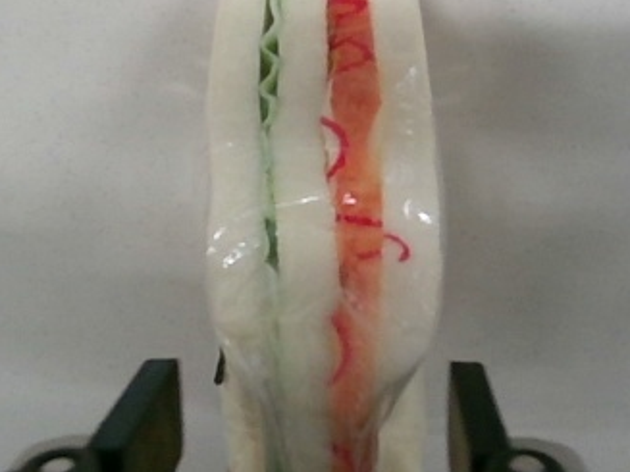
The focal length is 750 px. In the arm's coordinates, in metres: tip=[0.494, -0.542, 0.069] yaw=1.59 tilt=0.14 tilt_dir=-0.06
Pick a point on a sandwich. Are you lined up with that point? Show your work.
Sandwich: pixel (324, 239)
Going straight down, the gripper lands at: (317, 392)
Gap right in the image ~ 0.004 m
Gap up in the image ~ 0.041 m
Image right, in the arm's axes = (cos(yaw), sin(yaw)) = (cos(1.59), sin(1.59)) = (-0.019, 1.000)
Image up, in the arm's axes = (-sin(yaw), cos(yaw)) = (-1.000, -0.019)
Move = gap right * image right + gap up * image up = 0.004 * (-0.019, 1.000) + 0.041 * (-1.000, -0.019) = (-0.041, 0.003) m
Goal = tip + move = (0.494, -0.542) + (-0.041, 0.003) = (0.453, -0.539) m
Distance to move = sqrt((-0.041)**2 + 0.003**2) = 0.041 m
Lined up (within 0.02 m)? 0.041 >= 0.02, so no
